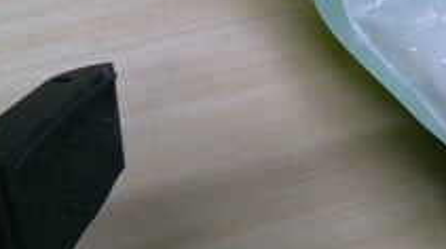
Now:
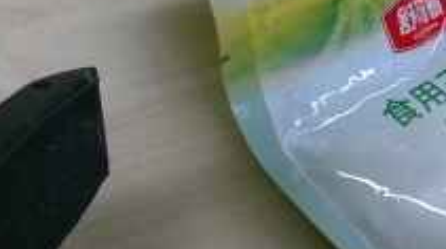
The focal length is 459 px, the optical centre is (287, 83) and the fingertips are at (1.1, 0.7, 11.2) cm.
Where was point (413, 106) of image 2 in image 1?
out of view
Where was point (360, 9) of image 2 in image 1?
out of view
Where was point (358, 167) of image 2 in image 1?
[423, 37]
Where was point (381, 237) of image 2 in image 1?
[444, 99]
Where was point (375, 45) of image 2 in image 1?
out of view
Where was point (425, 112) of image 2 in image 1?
out of view
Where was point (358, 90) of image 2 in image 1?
out of view
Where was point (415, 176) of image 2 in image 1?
out of view
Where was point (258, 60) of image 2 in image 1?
out of view
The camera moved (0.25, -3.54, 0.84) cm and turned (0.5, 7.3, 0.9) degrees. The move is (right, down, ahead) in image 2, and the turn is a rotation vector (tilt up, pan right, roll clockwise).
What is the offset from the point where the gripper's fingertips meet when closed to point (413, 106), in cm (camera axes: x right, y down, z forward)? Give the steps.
Same point in image 1: out of view, so can't triangulate
Estimated depth ~ 13.8 cm
Right of the camera = (x - centre x) * depth / focal length = (413 - 287) * 13.8 / 459 = 3.8 cm
Down from the camera = (y - centre y) * depth / focal length = (106 - 83) * 13.8 / 459 = 0.7 cm
Offset = (right, down, depth) - fingertips = (3.8, 0.7, 13.8) - (1.1, 0.7, 11.2) = (2.7, 0.0, 2.6) cm
Is that point where the fingertips would close? no
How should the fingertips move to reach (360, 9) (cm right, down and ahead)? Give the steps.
Same point in image 1: out of view, so can't triangulate
Estimated depth ~ 14.0 cm
Right of the camera = (x - centre x) * depth / focal length = (360 - 287) * 14.0 / 459 = 2.2 cm
Down from the camera = (y - centre y) * depth / focal length = (9 - 83) * 14.0 / 459 = -2.3 cm
Offset = (right, down, depth) - fingertips = (2.2, -2.3, 14.0) - (1.1, 0.7, 11.2) = (1.1, -3.0, 2.8) cm
Is that point where the fingertips would close? no
